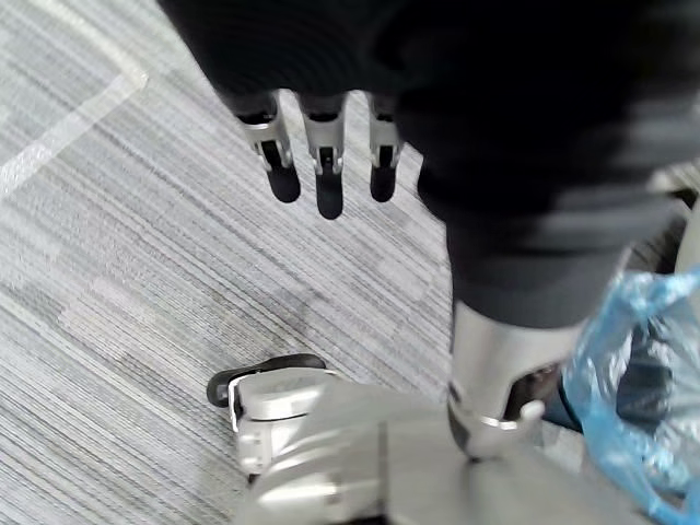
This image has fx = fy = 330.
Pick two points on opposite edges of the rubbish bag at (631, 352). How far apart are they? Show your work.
Physical size ~ 26.2 cm
Endpoints: (631, 272), (631, 494)
Apparent size = 494 - 272 = 222 px
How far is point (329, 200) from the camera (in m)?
0.17
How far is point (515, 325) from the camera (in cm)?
6.3
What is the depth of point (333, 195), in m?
0.17
